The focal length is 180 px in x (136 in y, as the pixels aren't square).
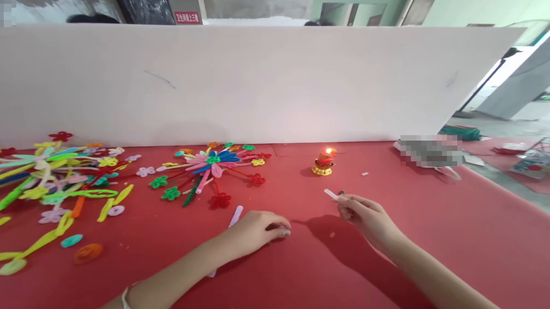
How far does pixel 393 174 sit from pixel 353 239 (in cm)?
28.2

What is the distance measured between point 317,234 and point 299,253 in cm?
5.3

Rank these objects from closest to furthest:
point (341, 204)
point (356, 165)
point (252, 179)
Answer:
point (341, 204)
point (252, 179)
point (356, 165)

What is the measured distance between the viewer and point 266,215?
0.941 ft

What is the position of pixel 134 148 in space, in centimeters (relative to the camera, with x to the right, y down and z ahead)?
(-46.9, -2.6, 56.7)

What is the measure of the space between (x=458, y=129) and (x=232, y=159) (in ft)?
9.637

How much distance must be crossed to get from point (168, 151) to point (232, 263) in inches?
18.25

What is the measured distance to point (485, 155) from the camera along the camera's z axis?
1953 mm

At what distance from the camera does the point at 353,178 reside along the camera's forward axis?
0.481 metres

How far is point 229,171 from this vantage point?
0.470 meters

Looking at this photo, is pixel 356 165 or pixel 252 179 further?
pixel 356 165

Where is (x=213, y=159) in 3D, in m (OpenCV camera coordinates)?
(-0.167, 0.017, 0.470)

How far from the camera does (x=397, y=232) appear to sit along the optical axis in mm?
260

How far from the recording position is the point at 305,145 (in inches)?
24.47

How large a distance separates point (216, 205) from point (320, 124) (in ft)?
1.442

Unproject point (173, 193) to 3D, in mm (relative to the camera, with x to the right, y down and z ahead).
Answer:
(-231, 116, 390)

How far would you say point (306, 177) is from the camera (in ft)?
1.570

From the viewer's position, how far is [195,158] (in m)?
0.504

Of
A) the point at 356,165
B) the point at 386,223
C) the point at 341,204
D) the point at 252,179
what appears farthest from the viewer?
the point at 356,165

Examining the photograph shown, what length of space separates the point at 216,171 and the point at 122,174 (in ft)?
0.879

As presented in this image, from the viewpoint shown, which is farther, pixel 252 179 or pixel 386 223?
pixel 252 179

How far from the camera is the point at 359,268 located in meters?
0.284

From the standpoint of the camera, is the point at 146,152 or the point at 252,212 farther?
the point at 146,152
